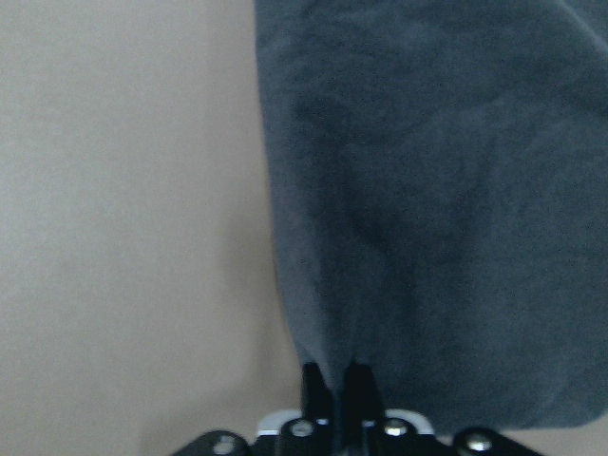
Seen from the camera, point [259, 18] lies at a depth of 6.6 inches.
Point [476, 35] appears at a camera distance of 7.5 inches.
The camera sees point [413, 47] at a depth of 7.2 inches.
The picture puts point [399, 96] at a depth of 7.2 inches.
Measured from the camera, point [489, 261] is 7.0 inches away.
